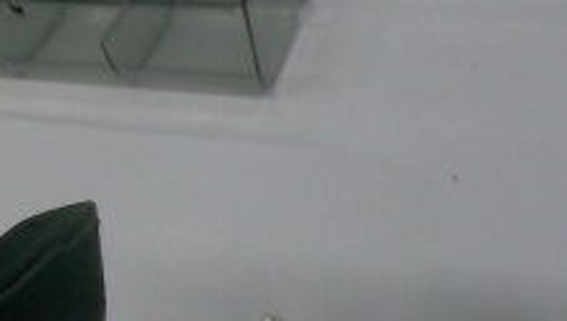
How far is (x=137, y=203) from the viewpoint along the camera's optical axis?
0.629ft

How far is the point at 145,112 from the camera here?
0.732 feet

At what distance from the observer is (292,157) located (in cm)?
19.5

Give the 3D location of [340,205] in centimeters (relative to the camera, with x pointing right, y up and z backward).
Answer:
(1.9, -1.5, -17.9)

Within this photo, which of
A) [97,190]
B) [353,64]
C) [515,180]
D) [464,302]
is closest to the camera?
[464,302]

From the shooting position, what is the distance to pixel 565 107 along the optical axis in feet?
0.631

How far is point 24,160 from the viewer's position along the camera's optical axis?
215mm

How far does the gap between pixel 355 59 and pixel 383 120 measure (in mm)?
36

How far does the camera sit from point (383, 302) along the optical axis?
0.154 metres

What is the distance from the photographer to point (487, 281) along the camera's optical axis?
0.505 feet

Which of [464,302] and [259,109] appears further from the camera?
[259,109]

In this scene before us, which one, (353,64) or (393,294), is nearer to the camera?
(393,294)

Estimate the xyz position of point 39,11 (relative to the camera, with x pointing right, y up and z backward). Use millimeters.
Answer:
(-90, 55, -206)

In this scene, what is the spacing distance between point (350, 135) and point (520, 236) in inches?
2.64

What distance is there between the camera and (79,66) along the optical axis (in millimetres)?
230

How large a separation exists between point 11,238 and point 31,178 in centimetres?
14.3

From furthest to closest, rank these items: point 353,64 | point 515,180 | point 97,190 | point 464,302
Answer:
point 353,64 → point 97,190 → point 515,180 → point 464,302

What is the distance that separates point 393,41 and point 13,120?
0.161 meters

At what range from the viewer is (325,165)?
0.191 m

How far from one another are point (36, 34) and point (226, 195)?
0.102 meters

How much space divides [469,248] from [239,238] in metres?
0.071

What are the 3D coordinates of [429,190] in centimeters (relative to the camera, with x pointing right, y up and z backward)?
(4.7, -1.0, -17.8)

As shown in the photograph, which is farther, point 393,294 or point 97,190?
point 97,190
